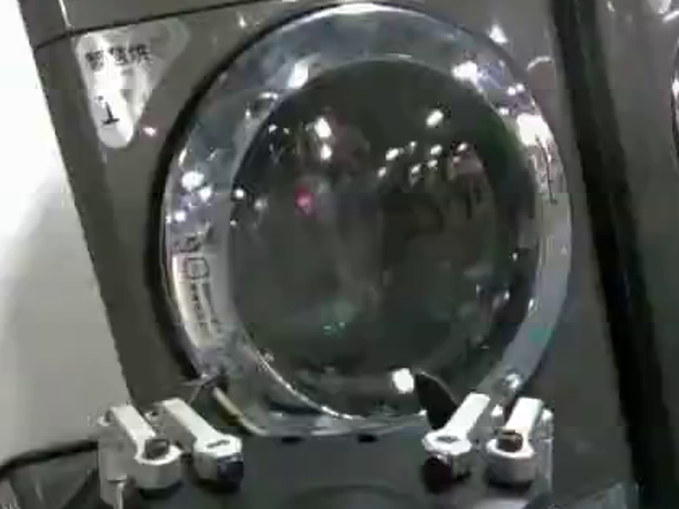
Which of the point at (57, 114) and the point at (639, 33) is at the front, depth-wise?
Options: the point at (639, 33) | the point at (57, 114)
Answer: the point at (57, 114)
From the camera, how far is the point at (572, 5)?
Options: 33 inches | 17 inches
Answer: 33 inches
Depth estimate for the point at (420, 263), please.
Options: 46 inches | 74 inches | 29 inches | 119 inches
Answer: 29 inches
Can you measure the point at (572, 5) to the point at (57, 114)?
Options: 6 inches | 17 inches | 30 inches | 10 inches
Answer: 30 inches
